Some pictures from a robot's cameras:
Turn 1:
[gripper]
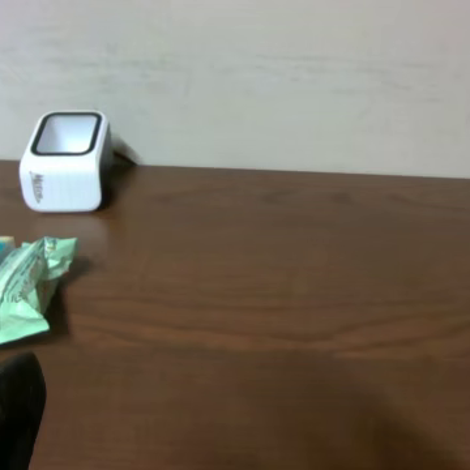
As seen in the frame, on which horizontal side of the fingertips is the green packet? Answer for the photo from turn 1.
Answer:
Left
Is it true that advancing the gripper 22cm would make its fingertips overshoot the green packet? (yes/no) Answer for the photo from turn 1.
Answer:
Yes
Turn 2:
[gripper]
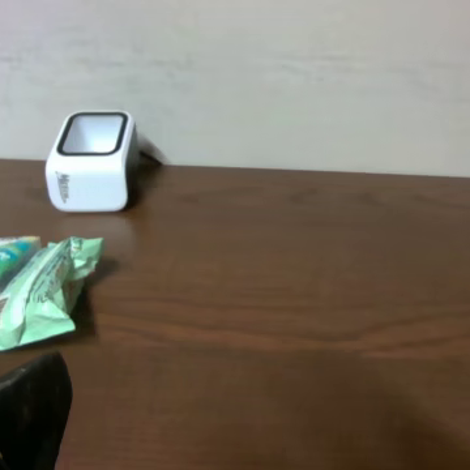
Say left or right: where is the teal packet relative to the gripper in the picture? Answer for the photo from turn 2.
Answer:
Left
